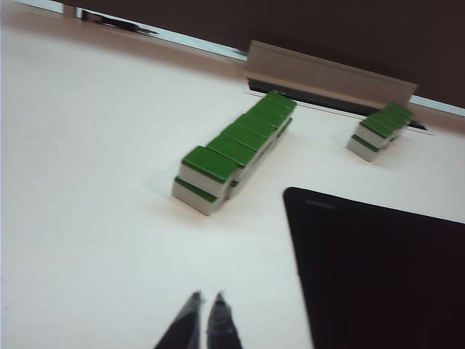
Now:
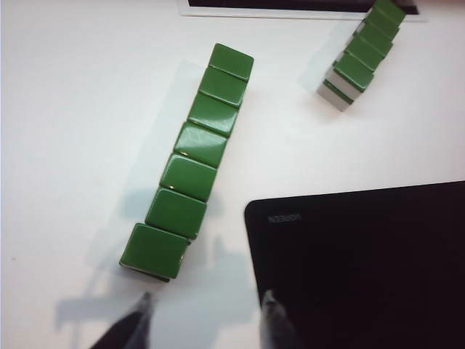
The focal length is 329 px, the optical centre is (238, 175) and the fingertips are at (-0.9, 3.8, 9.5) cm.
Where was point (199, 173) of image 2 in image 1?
[252, 135]
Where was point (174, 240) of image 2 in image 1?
[228, 161]
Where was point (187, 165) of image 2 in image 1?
[244, 129]
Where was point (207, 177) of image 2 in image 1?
[258, 139]
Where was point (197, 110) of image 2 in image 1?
[254, 111]
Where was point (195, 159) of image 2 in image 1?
[250, 129]
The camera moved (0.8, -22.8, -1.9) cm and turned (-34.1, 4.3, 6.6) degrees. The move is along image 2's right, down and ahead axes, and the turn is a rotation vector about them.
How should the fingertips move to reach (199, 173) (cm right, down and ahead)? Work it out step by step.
In image 1: (252, 135)
Lens distortion: small
Corrected for the turn = (252, 135) rotated by (34.1, -4.3, -6.6) degrees = (207, -111)
Disparity in y = -111 - 173 = -284 px
Pixels from centre = -111 - 175 = -286 px
Depth = (focal length · move down - pixels from centre · move ahead) / disparity = (329 · (-22.8) - (-286) · (-1.9)) / (-284) = (-7501.2 - 543.4) / (-284) = -8044.6 / (-284) = 28.3 cm
Right of the camera = (x - centre x) · depth / focal length = (199 - 238) · 28.3 / 329 = -3.4 cm
Down from the camera = (y - centre y) · depth / focal length = (173 - 175) · 28.3 / 329 = -0.2 cm
From the fingertips = (right, down, depth) - fingertips = (-3.4, -0.2, 28.3) - (-0.9, 3.8, 9.5) = (-2.5, -4.0, 18.8) cm
Is that point where the fingertips would close? no
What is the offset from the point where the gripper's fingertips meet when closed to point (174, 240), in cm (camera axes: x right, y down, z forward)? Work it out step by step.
In image 1: (228, 161)
Lens distortion: small
Corrected for the turn = (228, 161) rotated by (34.1, -4.3, -6.6) degrees = (181, -66)
Disparity in y = -66 - 240 = -306 px
Pixels from centre = -66 - 175 = -241 px
Depth = (focal length · move down - pixels from centre · move ahead) / disparity = (329 · (-22.8) - (-241) · (-1.9)) / (-306) = (-7501.2 - 457.9) / (-306) = -7959.1 / (-306) = 26.0 cm
Right of the camera = (x - centre x) · depth / focal length = (174 - 238) · 26.0 / 329 = -5.1 cm
Down from the camera = (y - centre y) · depth / focal length = (240 - 175) · 26.0 / 329 = 5.1 cm
From the fingertips = (right, down, depth) - fingertips = (-5.1, 5.1, 26.0) - (-0.9, 3.8, 9.5) = (-4.2, 1.3, 16.5) cm
Is that point where the fingertips would close? no
